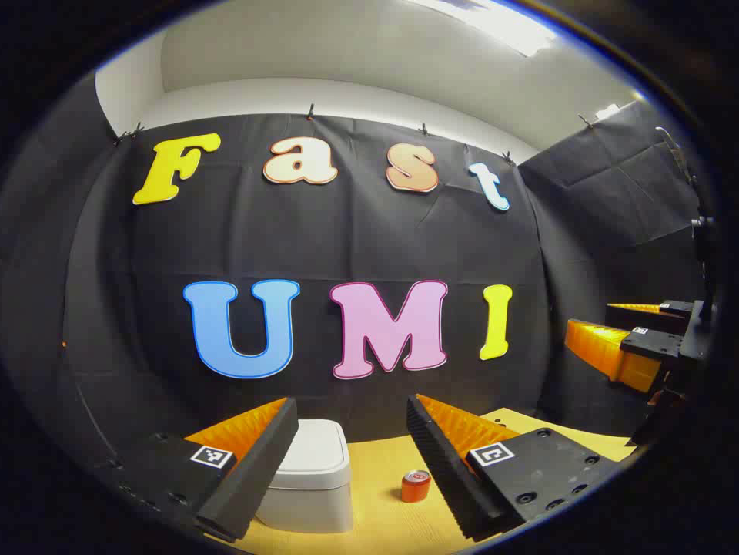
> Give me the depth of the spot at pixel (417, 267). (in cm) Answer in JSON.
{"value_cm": 72.6}
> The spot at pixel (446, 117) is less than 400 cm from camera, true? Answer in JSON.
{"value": true}
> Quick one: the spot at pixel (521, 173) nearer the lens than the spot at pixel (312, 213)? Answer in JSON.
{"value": false}
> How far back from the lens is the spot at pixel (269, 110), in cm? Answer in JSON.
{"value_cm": 82.2}
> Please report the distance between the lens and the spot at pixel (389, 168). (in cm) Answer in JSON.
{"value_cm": 77.4}
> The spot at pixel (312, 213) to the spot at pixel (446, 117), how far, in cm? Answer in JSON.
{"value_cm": 176.1}
